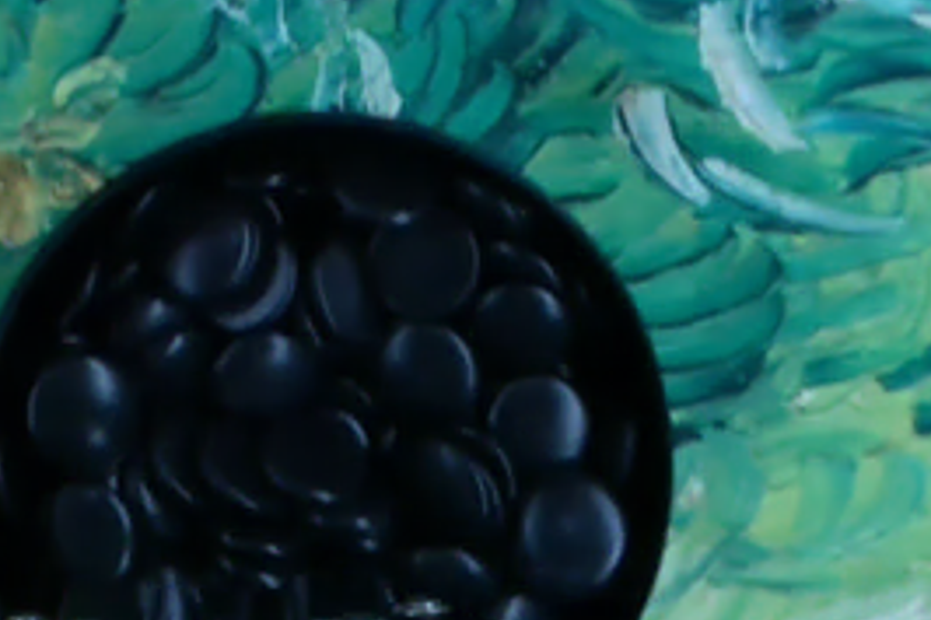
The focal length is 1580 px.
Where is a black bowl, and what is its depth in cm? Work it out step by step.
Pixel: (323, 376)
Edges: (310, 580), (353, 116)
Apparent size = √((353 - 310)² + (580 - 116)²) = 466 px
True size ≈ 8.8 cm
Distance = focal length · true size / apparent size = 1580 · 8.8 / 466 = 29.8 cm
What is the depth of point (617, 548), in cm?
29.5
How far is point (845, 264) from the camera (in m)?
0.34
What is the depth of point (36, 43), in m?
0.33
